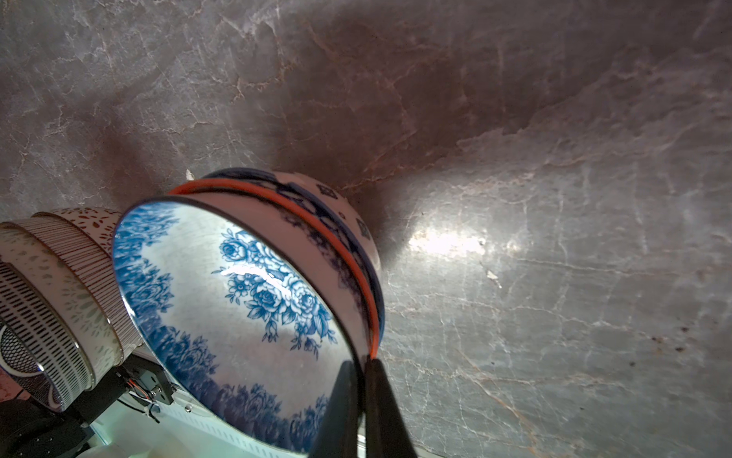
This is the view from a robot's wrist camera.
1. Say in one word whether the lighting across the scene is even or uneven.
Uneven
2. From the camera, how far is the spot at pixel (427, 446) in cm?
24.2 centimeters.
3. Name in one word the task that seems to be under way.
Stacking
4. Which lies at the greater depth: the spot at pixel (662, 75) or the spot at pixel (422, 278)?
The spot at pixel (422, 278).
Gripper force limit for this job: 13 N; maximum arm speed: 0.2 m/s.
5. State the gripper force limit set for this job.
The gripper force limit is 13 N.
6. What's the depth of the spot at pixel (205, 323) in this frame in cm?
14.3 centimeters.
7. Which is the more faraway one, the spot at pixel (416, 364) or the flowered bowl at (231, 300)?
The spot at pixel (416, 364).
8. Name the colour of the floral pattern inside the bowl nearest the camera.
Blue
